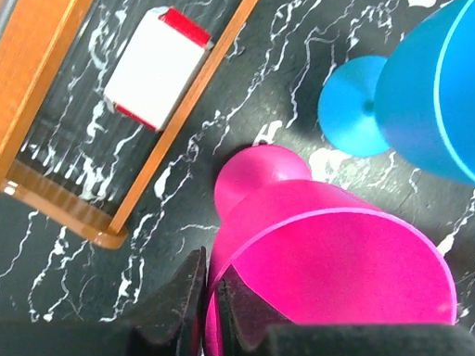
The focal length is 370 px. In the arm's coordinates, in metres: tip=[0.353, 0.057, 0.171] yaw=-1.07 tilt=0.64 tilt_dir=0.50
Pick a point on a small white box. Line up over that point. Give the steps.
Small white box: at (168, 47)
Spot straight below the gripper: (213, 199)
Error right in the image ≈ -0.030 m
Error up in the image ≈ 0.109 m
Image right, in the arm's axes = (cos(yaw), sin(yaw)) = (cos(-1.07), sin(-1.07)) = (0.480, -0.877)
Image up, in the arm's axes = (-sin(yaw), cos(yaw)) = (0.877, 0.480)
Move = error right · image right + error up · image up = -0.030 · (0.480, -0.877) + 0.109 · (0.877, 0.480) = (0.081, 0.079) m
New position = tip + move = (0.353, 0.057) + (0.081, 0.079) = (0.434, 0.136) m
Distance to move = √(0.081² + 0.079²) = 0.113 m
Lined up before moving (within 0.02 m)? 0.113 ≥ 0.02, so no
